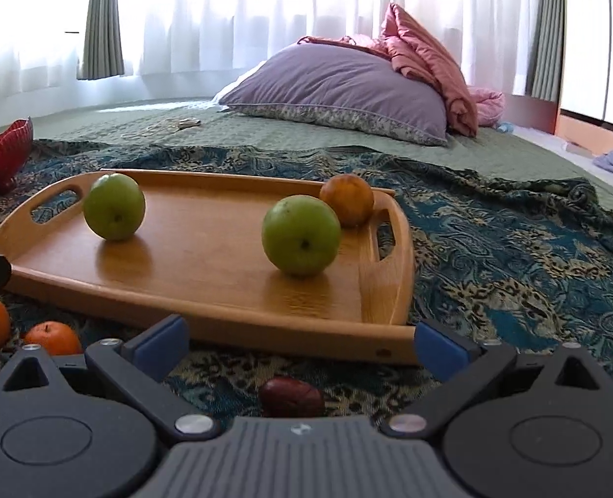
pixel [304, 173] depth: 51.8 cm
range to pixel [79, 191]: 35.5 cm
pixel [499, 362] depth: 7.7 cm
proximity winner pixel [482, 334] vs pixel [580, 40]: Pixel [482, 334]
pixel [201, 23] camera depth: 144.4 cm
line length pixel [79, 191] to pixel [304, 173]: 30.6 cm
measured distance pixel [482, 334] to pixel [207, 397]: 17.4 cm
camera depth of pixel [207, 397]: 17.0 cm
